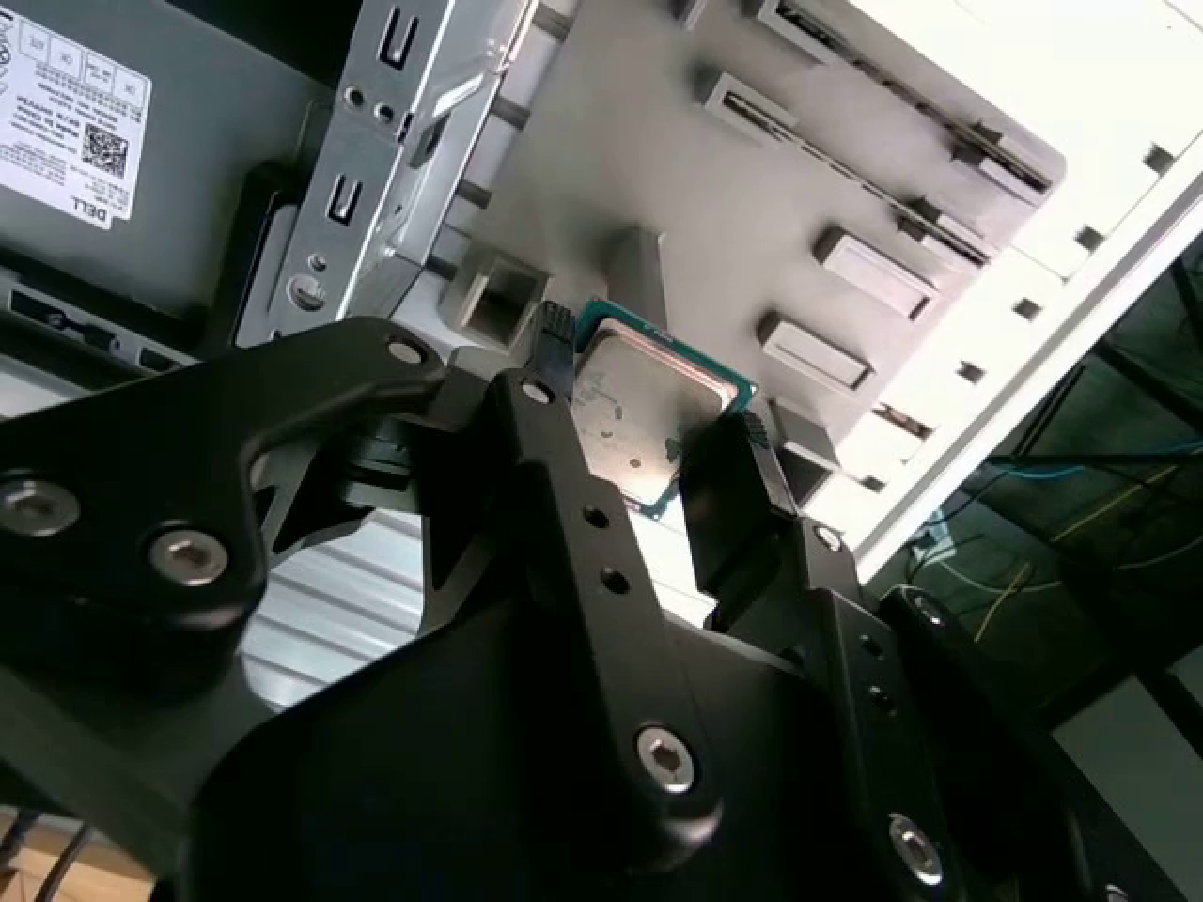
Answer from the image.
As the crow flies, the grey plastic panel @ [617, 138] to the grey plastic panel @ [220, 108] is one hundred eighty-four millimetres.
